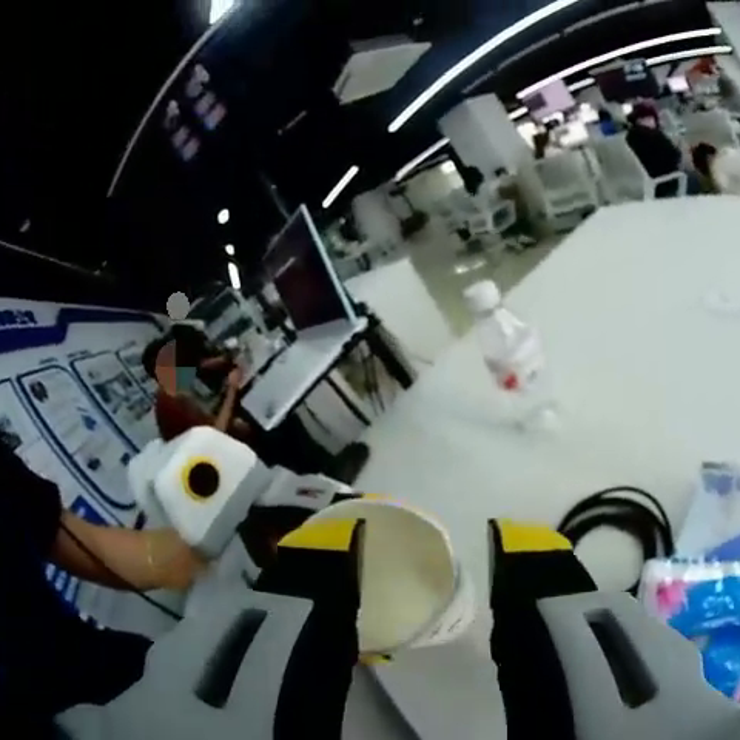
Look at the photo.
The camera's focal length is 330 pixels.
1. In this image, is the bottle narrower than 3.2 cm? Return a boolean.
False
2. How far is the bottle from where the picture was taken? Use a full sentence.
The bottle is at a depth of 30.9 cm.
